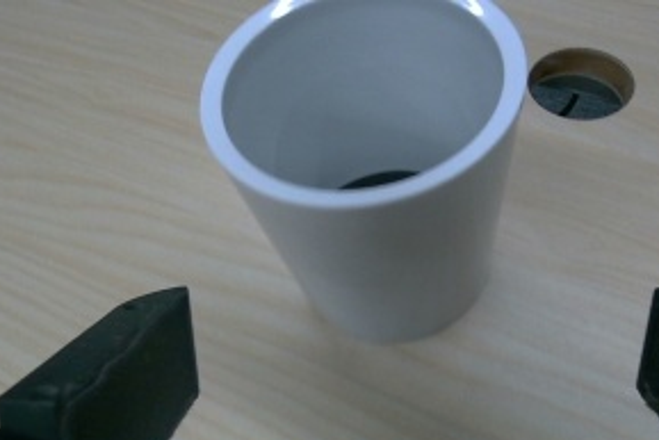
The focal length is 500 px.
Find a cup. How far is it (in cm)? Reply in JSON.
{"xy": [365, 90], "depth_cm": 17.6}
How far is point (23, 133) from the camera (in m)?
0.281
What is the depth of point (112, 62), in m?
0.300
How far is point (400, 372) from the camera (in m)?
0.188
